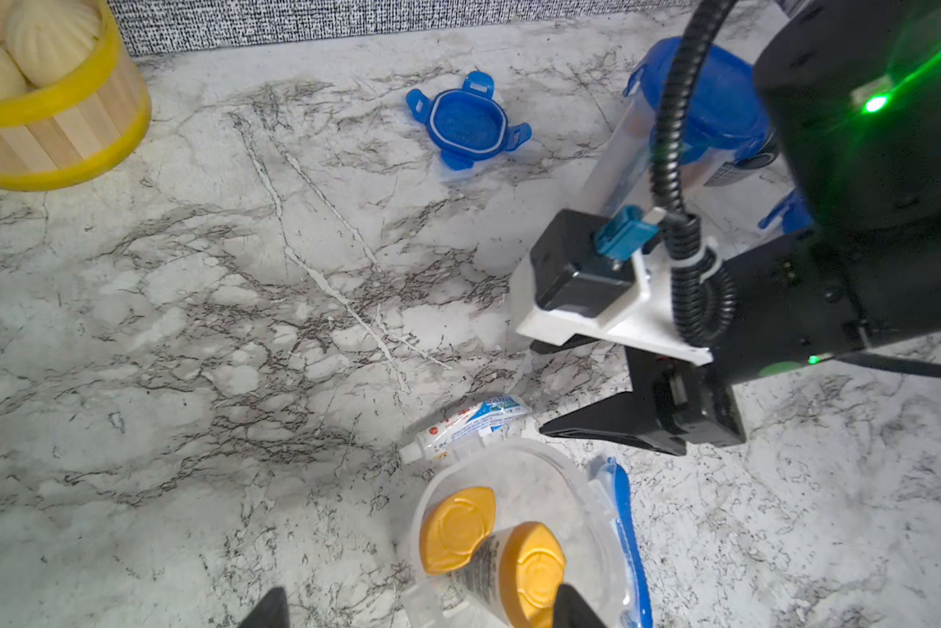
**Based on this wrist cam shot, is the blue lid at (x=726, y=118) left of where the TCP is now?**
no

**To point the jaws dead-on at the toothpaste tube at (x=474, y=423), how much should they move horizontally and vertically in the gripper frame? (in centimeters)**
4 cm right, 7 cm down

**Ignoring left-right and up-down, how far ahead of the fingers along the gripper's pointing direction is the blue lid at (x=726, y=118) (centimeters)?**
22 cm

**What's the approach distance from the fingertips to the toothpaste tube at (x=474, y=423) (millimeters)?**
184 mm

